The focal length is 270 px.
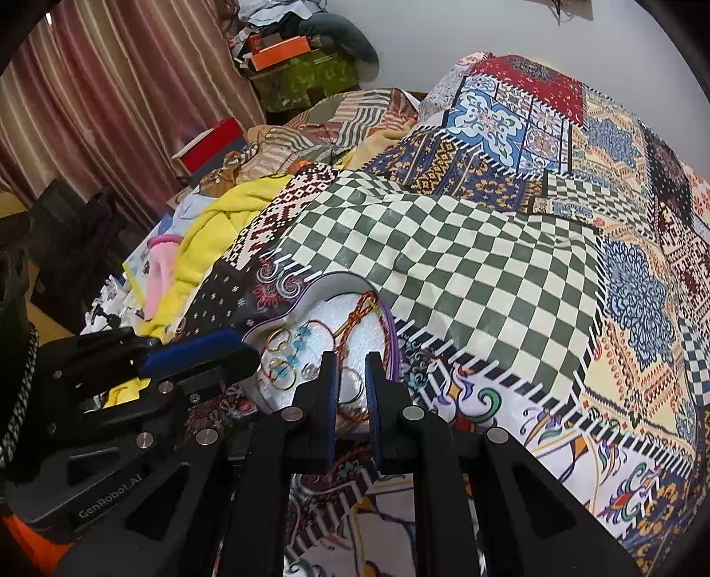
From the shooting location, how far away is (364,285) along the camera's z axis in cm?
16.5

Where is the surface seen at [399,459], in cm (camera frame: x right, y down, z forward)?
(1.5, 4.6, 6.5)

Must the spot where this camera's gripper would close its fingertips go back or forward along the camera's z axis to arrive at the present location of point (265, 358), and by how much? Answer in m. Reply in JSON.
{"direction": "forward", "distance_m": 0.037}

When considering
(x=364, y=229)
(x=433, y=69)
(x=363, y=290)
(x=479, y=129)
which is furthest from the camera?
(x=433, y=69)

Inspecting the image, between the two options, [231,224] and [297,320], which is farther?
[231,224]

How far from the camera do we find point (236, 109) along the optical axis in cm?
126.0

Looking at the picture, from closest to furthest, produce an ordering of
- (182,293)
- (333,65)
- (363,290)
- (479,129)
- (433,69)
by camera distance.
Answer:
(363,290) < (479,129) < (182,293) < (433,69) < (333,65)

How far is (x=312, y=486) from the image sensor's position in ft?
0.44

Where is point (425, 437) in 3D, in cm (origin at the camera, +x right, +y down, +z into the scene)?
(2.2, 4.0, 6.6)

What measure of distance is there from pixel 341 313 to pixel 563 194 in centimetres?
30.9

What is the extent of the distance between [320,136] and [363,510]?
34.04 inches

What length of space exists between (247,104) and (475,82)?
1.46m

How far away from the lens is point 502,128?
1.023 feet

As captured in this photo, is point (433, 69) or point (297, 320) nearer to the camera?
point (297, 320)

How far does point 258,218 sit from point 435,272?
20.6 cm

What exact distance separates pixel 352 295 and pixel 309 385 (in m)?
0.09

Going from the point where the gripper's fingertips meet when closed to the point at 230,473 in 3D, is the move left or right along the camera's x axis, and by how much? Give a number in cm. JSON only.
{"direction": "left", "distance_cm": 3.5}

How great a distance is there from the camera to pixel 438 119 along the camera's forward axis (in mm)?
341

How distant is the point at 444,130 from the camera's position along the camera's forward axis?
0.32 metres

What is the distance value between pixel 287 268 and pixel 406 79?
150.4 cm

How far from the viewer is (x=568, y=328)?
0.12 m

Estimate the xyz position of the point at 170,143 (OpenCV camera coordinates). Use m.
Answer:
(-1.002, -0.855, 1.155)

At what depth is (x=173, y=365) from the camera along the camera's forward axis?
10.2 centimetres

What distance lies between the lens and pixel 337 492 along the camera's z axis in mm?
129

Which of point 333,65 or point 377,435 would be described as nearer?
point 377,435

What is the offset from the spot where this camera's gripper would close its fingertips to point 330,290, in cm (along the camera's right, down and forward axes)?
(-1.1, -3.9, 4.8)

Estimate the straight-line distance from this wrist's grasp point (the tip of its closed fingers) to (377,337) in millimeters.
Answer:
32
